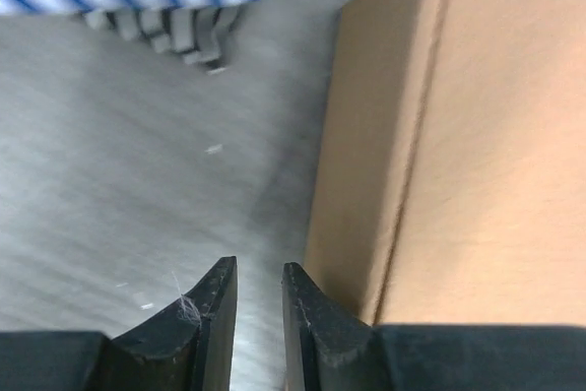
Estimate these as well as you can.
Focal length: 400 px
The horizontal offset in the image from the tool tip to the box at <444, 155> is 4.9cm right.
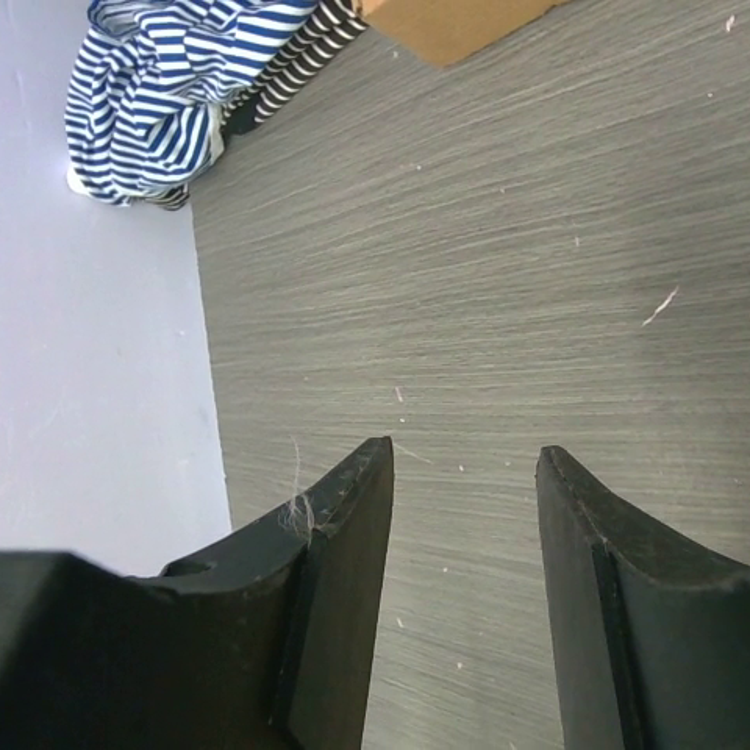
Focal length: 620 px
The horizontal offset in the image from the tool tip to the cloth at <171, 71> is 18.8cm left.
